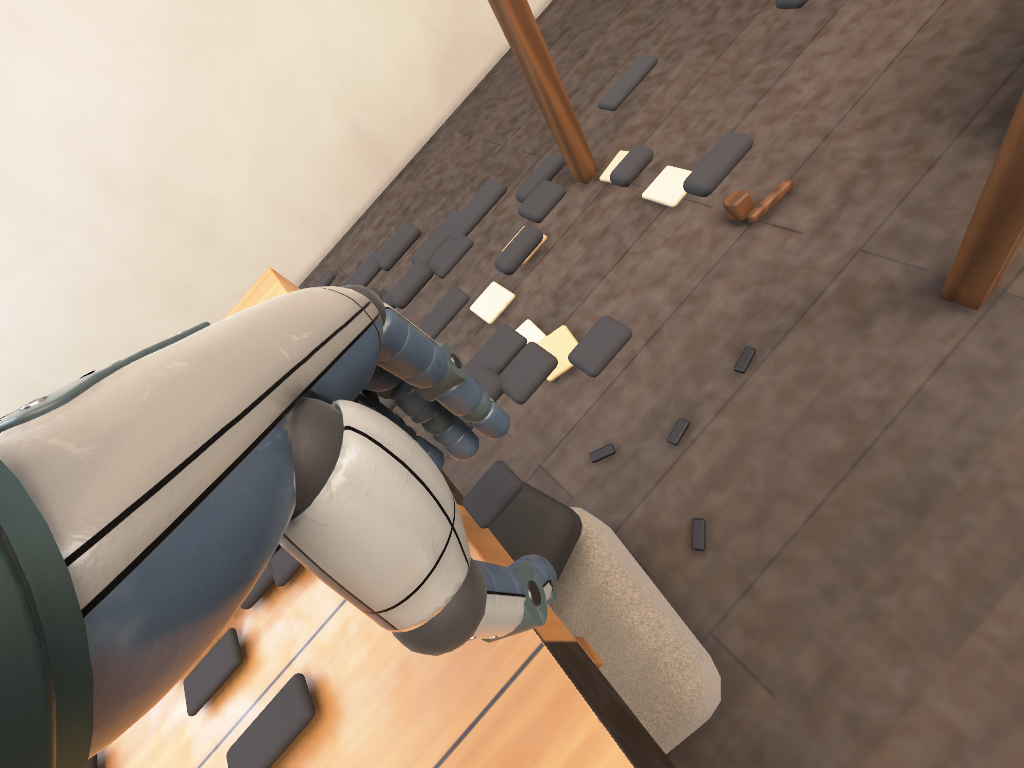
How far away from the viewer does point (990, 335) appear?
0.80 meters

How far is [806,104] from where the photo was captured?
3.957 ft

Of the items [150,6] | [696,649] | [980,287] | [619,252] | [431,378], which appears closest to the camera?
[431,378]

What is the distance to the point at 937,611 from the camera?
2.259ft

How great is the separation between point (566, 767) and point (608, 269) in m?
1.21

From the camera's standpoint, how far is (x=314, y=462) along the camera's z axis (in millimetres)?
76

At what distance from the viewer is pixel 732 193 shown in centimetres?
112.2

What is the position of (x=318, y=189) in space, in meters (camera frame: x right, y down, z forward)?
(-0.834, -0.838, 1.987)

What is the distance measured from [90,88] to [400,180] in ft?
3.45

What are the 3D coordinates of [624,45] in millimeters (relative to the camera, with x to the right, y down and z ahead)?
(421, -1265, 1723)

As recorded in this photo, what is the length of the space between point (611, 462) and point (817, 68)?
1.21 meters

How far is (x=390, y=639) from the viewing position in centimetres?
29.2

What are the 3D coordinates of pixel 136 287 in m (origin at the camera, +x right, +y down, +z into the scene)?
(-1.454, -0.374, 1.785)

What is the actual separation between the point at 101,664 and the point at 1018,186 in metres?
0.97

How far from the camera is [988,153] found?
3.071 ft

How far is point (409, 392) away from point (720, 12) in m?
1.98

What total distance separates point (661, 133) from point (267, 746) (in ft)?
5.35

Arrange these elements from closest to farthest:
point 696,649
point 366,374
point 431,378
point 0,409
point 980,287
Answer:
point 366,374
point 431,378
point 696,649
point 980,287
point 0,409

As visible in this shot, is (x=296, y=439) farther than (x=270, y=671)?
No

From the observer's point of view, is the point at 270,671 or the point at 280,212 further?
the point at 280,212

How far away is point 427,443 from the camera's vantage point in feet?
0.64

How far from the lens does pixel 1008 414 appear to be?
74.7 cm

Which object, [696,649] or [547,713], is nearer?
[547,713]
